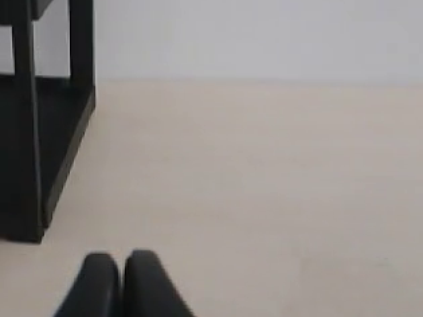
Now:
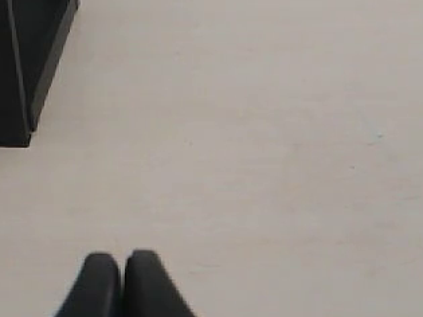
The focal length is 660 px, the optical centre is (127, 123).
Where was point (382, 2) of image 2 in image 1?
[387, 121]
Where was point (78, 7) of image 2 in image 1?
[95, 108]
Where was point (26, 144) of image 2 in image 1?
[38, 241]
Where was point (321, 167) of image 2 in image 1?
[327, 285]
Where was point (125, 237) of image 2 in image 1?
out of view
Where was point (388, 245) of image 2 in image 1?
out of view
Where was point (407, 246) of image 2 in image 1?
out of view
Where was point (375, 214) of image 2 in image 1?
out of view
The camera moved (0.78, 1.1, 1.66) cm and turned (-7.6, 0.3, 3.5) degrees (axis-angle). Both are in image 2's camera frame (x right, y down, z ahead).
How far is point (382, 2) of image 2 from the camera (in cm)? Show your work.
In image 1: (387, 121)
Lens distortion: small
Without the rotation = (387, 121) rotated by (7.6, -0.3, -3.5) degrees = (383, 17)
Shift in y = 17 - 2 = 15 px
Pixels from centre = 17 - 123 = -106 px
Depth = (focal length * move down - pixels from centre * move ahead) / shift = (660 * 1.1 - (-106) * 1.66) / 15 = (726 - (-175.96)) / 15 = 901.96 / 15 = 60.1 cm
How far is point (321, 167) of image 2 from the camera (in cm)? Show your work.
In image 1: (327, 285)
Lens distortion: small
Without the rotation = (327, 285) rotated by (7.6, -0.3, -3.5) degrees = (326, 182)
Shift in y = 182 - 167 = 15 px
Pixels from centre = 182 - 123 = 59 px
Depth = (focal length * move down - pixels from centre * move ahead) / shift = (660 * 1.1 - 59 * 1.66) / 15 = (726 - 97.94) / 15 = 628.06 / 15 = 41.9 cm
